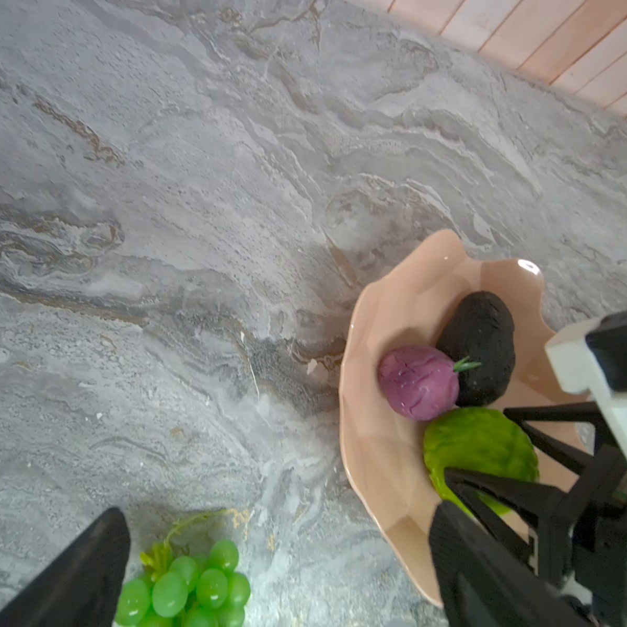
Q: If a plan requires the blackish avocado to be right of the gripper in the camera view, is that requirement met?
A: yes
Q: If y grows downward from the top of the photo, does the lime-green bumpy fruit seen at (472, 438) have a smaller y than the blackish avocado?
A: no
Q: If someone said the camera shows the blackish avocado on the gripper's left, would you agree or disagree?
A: disagree
